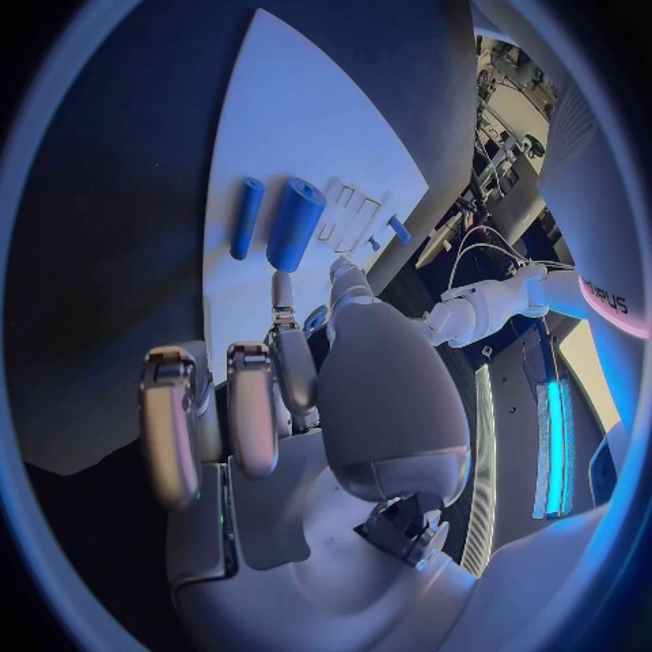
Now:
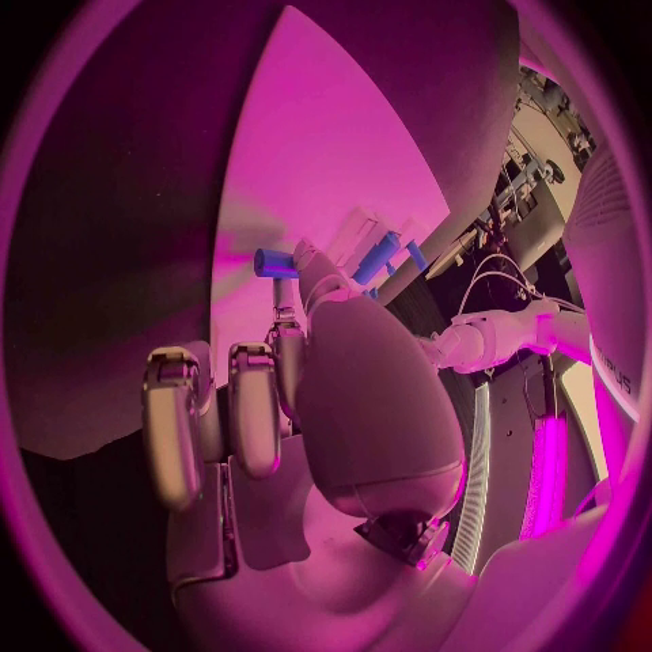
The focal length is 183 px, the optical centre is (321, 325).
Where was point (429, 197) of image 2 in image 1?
[405, 171]
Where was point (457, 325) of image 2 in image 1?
[446, 300]
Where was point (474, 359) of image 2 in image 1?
[467, 331]
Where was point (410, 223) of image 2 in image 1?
[389, 195]
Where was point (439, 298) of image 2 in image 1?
[430, 284]
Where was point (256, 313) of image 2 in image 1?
[247, 297]
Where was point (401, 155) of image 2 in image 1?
[371, 129]
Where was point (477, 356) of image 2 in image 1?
[470, 328]
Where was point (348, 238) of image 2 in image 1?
[329, 212]
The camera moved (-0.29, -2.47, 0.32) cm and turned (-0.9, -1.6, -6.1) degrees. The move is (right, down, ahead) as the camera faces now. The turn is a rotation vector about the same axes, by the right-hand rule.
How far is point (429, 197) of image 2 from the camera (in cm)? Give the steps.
In image 1: (405, 171)
Lens distortion: too large to triangulate
Depth by eye ≈ 19.3 cm
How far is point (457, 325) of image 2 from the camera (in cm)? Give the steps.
In image 1: (446, 300)
Lens distortion: too large to triangulate
Depth by eye ≈ 37.4 cm
